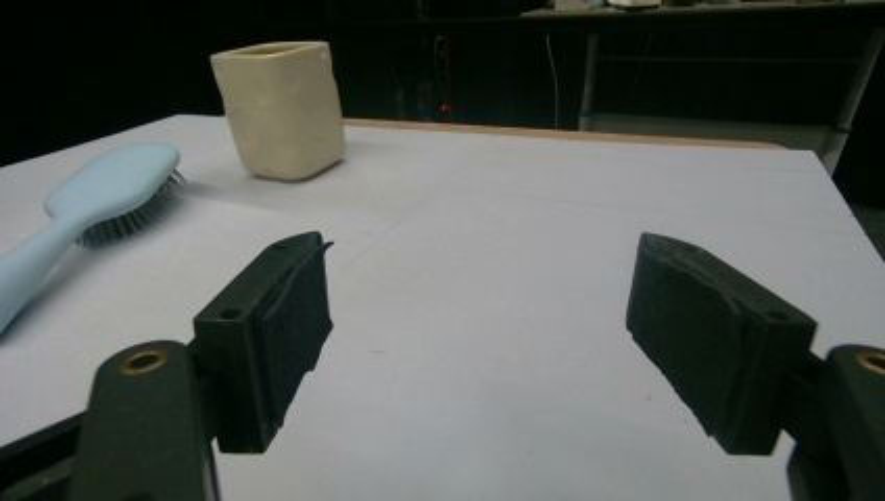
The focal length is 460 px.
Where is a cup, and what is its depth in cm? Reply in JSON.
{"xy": [280, 107], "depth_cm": 36.7}
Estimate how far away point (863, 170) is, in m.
1.356
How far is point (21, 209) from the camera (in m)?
0.394
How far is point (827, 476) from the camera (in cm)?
6.3
